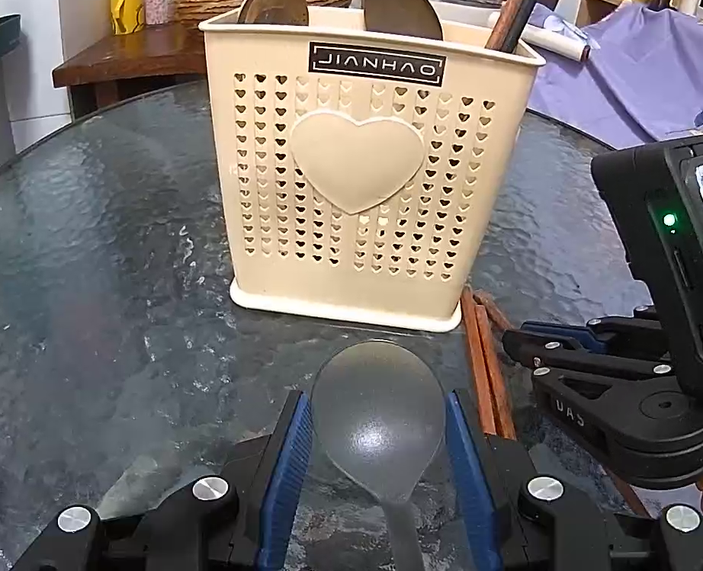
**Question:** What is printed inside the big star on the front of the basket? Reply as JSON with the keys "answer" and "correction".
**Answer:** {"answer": null, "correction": "The big raised shape on the front is a heart, not a star, and nothing is printed inside it."}

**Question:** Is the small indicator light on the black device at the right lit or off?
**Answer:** It is lit, glowing green.

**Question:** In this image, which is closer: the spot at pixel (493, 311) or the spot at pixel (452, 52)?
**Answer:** spot at pixel (452, 52)

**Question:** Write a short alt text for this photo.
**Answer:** A robot gripper holds a grey spoon above a glass table, with a utensil holder standing behind it.

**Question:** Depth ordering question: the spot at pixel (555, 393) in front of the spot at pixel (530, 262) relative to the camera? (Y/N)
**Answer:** Y

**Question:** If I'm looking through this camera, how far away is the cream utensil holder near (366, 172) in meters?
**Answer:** 0.198

